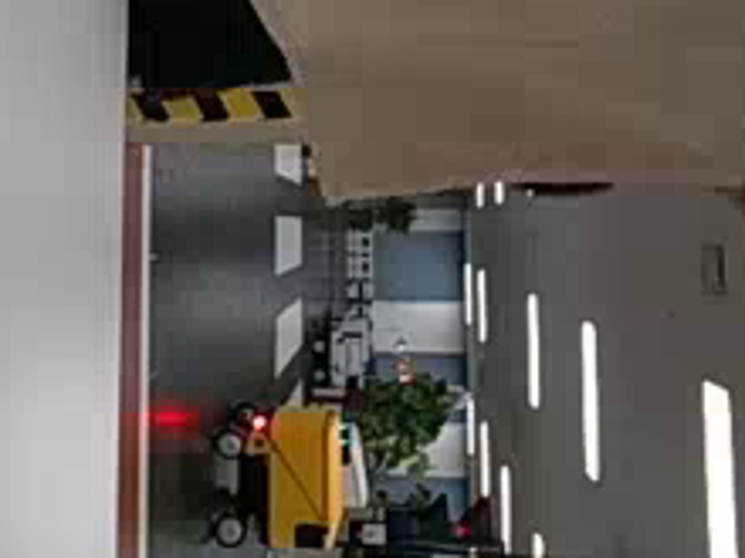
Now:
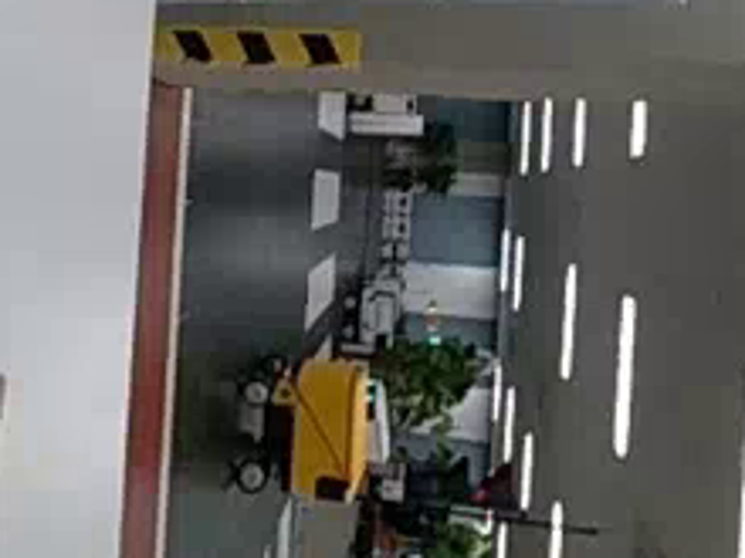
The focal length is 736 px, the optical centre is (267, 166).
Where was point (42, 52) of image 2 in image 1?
[36, 152]
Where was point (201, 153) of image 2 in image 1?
[163, 207]
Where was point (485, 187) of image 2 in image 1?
[445, 222]
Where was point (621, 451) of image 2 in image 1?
[594, 475]
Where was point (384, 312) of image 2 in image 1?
[353, 354]
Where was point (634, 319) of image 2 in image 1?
[595, 345]
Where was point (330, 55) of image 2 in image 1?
[281, 110]
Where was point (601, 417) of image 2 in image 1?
[572, 443]
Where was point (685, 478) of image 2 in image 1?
[655, 497]
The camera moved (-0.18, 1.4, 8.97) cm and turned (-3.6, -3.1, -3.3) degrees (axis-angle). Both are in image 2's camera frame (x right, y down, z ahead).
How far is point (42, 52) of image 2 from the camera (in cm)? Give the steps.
In image 1: (36, 152)
Lens distortion: small
With the camera's turn undone = (36, 152) rotated by (3.6, 3.1, 3.3) degrees = (81, 94)
Parallax in y = 94 − 52 = 42 px
Pixels from centre = 94 − 166 = -72 px
Depth = (focal length × move down − pixels from centre × move ahead) / parallax = (736 × 1.4 − (-72) × 8.97) / 42 = (1030.4 − (-645.84)) / 42 = 1676.24 / 42 = 39.9 cm
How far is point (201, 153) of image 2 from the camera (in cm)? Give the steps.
In image 1: (163, 207)
Lens distortion: small
With the camera's turn undone = (163, 207) rotated by (3.6, 3.1, 3.3) degrees = (203, 156)
Parallax in y = 156 − 153 = 3 px, too small to triangulate
Estimated depth ≈ 349.7 cm
